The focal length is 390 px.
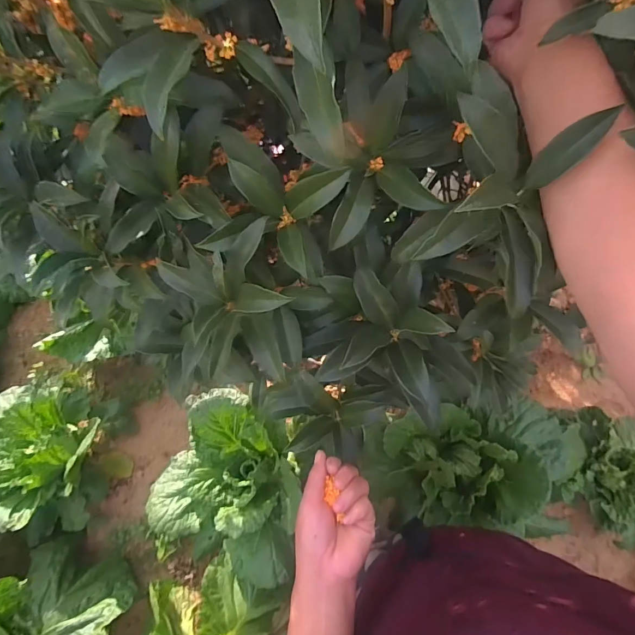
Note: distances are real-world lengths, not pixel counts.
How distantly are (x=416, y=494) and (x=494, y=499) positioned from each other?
21.9 centimetres

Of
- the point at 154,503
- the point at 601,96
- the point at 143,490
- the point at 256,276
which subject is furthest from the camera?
the point at 143,490

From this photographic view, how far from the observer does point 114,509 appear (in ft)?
4.045

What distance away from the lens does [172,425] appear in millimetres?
1329

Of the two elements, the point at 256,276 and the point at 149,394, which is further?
the point at 149,394

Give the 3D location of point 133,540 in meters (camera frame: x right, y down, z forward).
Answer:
(-0.580, 0.707, 1.223)

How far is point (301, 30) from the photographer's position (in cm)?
19.4

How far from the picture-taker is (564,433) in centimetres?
108.3

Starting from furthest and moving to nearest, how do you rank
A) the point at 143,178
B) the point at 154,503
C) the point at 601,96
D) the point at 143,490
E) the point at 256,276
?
1. the point at 143,490
2. the point at 154,503
3. the point at 256,276
4. the point at 143,178
5. the point at 601,96

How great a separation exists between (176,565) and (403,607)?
1124 millimetres

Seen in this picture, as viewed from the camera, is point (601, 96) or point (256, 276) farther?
point (256, 276)

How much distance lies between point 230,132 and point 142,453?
121.6cm

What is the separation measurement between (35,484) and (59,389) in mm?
287

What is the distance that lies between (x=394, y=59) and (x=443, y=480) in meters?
0.941

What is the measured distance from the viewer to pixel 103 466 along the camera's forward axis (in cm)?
125.4

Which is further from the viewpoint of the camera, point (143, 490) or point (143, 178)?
point (143, 490)

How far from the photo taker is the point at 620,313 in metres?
0.246

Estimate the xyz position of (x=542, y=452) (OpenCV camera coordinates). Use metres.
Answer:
(0.626, 0.376, 1.051)

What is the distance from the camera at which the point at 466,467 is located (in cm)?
101.9

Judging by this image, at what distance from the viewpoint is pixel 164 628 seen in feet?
2.943

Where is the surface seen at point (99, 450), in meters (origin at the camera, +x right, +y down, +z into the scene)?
(-0.709, 0.435, 1.269)

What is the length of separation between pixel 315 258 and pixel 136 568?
1320 millimetres

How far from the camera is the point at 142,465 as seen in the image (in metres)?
1.280
